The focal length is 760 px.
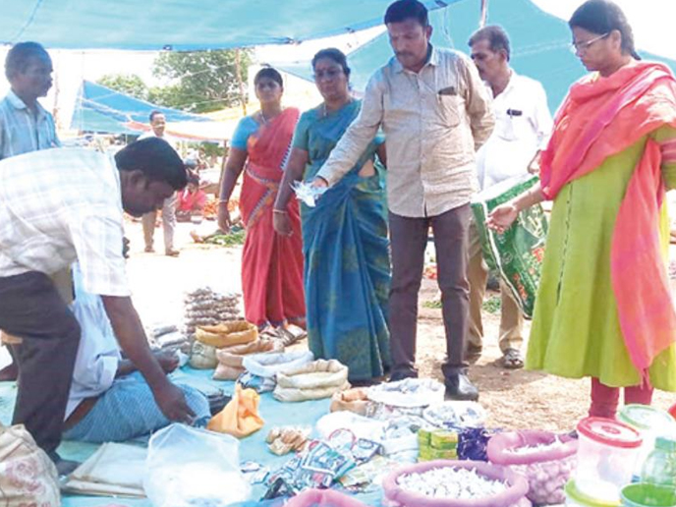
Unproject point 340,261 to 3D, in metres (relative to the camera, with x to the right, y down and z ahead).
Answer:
(0.01, 0.05, 4.11)

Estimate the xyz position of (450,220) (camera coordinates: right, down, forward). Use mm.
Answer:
(540, -158, 3654)

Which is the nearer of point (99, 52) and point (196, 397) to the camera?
point (196, 397)

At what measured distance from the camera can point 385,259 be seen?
424 centimetres

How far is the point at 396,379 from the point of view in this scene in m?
3.77

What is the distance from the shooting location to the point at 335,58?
4012 millimetres

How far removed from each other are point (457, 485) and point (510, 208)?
4.09 feet

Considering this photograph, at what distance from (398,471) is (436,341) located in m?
3.03

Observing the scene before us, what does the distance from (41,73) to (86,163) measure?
1.92 meters

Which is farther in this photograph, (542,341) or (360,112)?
(360,112)

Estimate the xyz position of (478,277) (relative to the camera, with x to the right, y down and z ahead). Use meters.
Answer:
(0.84, 0.14, 4.58)

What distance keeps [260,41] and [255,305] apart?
215 centimetres

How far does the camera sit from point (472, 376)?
14.6 ft

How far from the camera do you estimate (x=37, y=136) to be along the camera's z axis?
14.1 feet

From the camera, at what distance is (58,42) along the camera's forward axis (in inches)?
221

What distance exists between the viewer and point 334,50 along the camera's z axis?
4024mm

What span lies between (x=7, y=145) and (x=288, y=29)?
2160 millimetres

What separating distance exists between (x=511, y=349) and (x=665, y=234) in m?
1.89

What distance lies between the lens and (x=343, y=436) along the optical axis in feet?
9.69

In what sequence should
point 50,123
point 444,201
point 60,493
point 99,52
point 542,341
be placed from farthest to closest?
1. point 99,52
2. point 50,123
3. point 444,201
4. point 542,341
5. point 60,493

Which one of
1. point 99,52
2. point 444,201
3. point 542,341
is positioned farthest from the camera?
point 99,52

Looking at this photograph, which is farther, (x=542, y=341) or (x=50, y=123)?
(x=50, y=123)

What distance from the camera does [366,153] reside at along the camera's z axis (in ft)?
13.2
